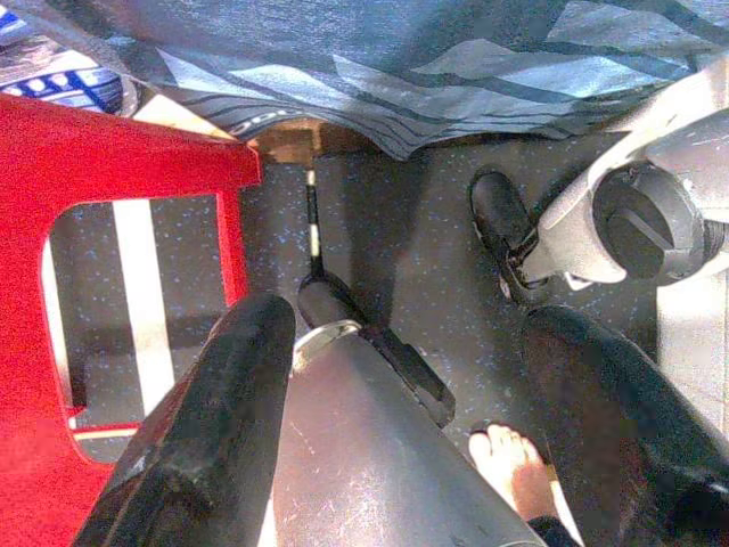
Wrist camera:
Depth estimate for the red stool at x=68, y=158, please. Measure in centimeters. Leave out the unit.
27.6

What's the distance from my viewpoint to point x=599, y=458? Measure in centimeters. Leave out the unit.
7.2

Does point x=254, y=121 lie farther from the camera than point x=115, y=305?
no

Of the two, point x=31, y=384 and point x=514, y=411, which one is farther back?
point x=514, y=411

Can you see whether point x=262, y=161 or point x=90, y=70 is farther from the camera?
point x=262, y=161

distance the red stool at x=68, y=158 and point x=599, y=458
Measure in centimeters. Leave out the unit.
31.1

